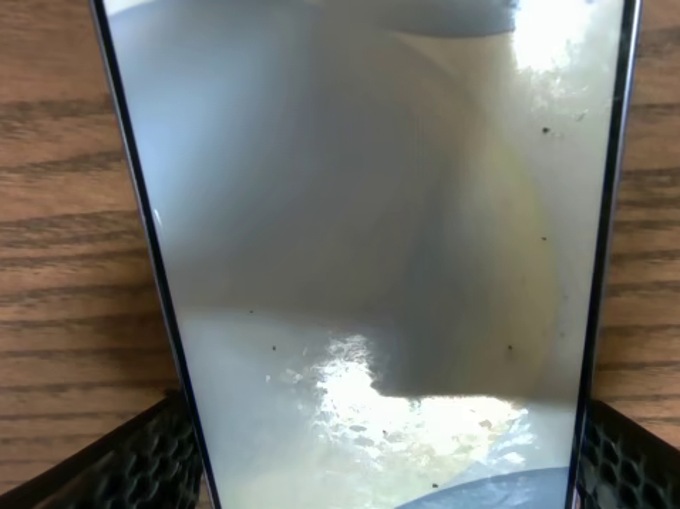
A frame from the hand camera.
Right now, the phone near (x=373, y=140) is six centimetres from the gripper tips.
